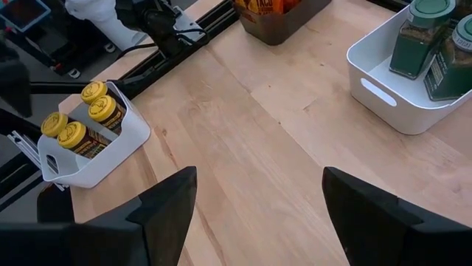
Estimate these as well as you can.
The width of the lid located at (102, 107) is 5.0 cm.
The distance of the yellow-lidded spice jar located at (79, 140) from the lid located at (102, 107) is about 6.7 cm.
